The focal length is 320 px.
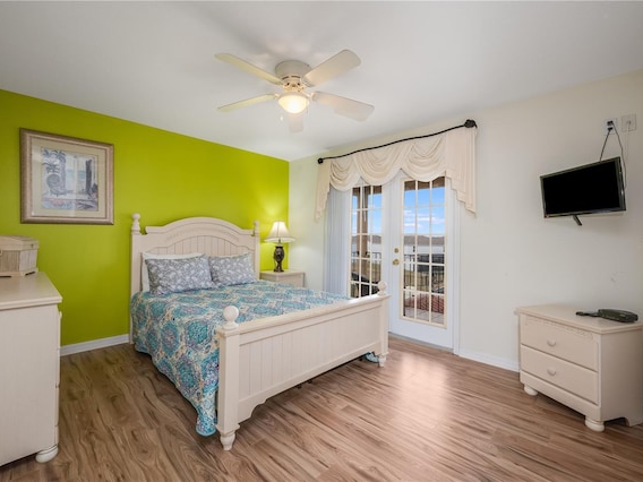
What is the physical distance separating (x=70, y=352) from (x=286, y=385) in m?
2.40

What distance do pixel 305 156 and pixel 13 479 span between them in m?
4.32

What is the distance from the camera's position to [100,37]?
1990mm

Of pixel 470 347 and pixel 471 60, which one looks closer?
pixel 471 60

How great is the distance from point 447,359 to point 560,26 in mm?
2766

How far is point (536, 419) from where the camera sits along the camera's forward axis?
2.13 m

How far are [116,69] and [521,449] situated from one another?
3712mm

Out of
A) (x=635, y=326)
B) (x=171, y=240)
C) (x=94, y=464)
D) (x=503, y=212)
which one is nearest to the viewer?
(x=94, y=464)

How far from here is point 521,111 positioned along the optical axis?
285cm

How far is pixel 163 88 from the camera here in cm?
266

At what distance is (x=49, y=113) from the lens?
2947 mm

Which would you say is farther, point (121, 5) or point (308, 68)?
point (308, 68)

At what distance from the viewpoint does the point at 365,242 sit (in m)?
4.17

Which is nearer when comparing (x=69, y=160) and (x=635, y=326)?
(x=635, y=326)

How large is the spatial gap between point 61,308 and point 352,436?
116 inches

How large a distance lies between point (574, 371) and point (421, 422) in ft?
3.57

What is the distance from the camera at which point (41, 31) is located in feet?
6.34

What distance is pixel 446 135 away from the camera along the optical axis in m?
3.26

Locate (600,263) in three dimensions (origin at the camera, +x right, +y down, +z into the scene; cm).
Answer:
(216, 17, 245)

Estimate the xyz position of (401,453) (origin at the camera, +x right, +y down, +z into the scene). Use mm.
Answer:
(452, 1199, 1785)

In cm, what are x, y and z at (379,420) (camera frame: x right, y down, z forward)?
(39, 119, 210)

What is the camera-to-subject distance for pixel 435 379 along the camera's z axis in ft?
8.87

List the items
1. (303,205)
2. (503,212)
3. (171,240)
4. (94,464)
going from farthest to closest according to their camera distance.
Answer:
(303,205) → (171,240) → (503,212) → (94,464)
